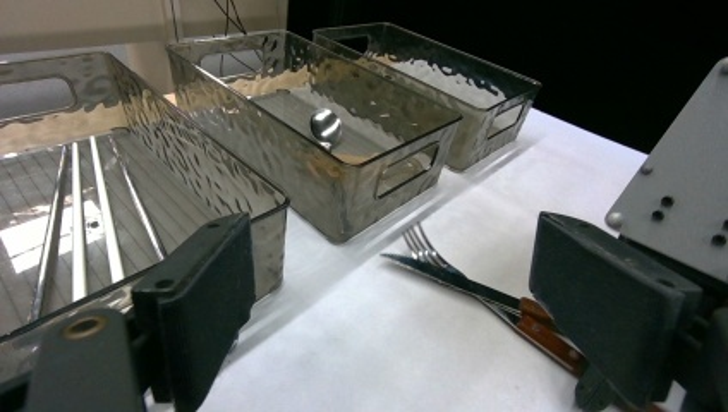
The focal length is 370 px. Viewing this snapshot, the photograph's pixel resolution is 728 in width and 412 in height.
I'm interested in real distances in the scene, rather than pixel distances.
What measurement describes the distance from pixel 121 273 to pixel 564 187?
0.429 metres

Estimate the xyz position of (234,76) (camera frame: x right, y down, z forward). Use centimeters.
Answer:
(-15.4, -15.4, 44.1)

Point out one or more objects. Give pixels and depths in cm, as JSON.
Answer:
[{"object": "fork", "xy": [421, 242], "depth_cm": 31.5}, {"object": "knife", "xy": [445, 277], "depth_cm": 28.2}, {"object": "spoon", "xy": [327, 126], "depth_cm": 39.8}]

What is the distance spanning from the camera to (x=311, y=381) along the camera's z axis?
210 mm

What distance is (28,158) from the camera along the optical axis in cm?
31.5

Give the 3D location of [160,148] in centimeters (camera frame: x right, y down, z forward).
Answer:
(-17.9, -5.1, 32.6)

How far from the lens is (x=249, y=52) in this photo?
0.435 metres

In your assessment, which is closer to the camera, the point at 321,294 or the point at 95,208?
the point at 321,294

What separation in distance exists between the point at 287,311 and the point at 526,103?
14.49 inches

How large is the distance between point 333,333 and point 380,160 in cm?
12.1

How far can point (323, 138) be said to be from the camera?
1.304 feet

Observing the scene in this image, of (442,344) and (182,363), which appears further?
(442,344)

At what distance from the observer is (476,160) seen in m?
0.421

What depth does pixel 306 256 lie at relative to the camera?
28.3cm

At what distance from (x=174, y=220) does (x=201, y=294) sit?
24.7cm

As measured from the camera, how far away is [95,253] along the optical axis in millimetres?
250

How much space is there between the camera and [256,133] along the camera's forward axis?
1.011 feet

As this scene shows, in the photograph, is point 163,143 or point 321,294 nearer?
point 321,294
